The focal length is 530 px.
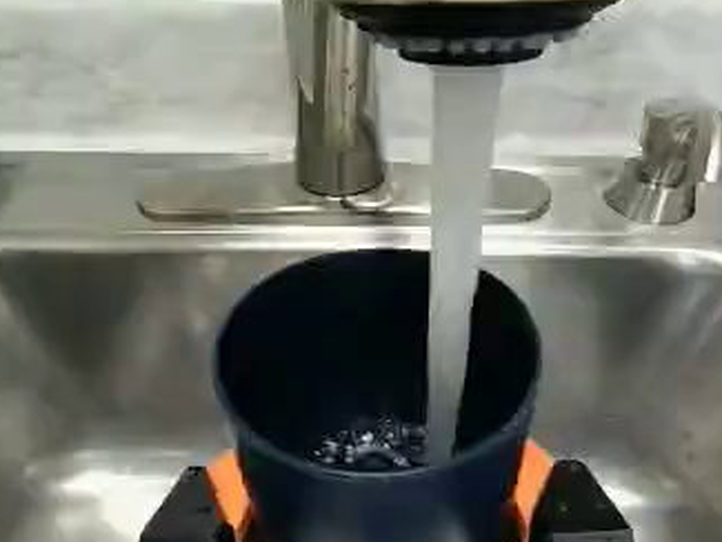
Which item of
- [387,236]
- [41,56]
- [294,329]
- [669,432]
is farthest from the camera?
[41,56]

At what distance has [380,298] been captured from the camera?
141mm

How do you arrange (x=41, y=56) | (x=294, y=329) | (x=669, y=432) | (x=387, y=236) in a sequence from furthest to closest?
(x=41, y=56) > (x=669, y=432) > (x=387, y=236) > (x=294, y=329)

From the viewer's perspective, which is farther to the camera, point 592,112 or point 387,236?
point 592,112

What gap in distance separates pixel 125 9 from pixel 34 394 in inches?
10.63

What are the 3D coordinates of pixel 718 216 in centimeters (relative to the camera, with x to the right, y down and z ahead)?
(22.1, -3.3, 32.9)

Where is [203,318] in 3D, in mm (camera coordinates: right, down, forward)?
(-104, 33, 353)

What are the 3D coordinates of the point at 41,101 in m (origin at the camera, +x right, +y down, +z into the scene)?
(-0.228, -0.119, 0.406)

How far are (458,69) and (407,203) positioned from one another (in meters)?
0.242

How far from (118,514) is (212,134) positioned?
29.5cm

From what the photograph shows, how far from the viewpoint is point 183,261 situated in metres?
0.330

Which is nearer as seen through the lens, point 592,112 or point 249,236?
point 249,236

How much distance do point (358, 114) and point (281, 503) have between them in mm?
234

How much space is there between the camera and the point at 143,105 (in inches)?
15.90

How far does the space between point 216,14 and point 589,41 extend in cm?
24.1

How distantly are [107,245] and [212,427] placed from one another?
6.40 inches

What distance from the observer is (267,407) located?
5.39 inches

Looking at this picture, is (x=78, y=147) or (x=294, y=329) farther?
(x=78, y=147)

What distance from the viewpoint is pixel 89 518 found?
38.8cm

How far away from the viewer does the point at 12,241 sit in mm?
333

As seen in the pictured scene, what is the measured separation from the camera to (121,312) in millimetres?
354

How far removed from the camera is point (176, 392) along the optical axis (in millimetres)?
393

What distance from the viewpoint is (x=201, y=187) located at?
0.356 metres
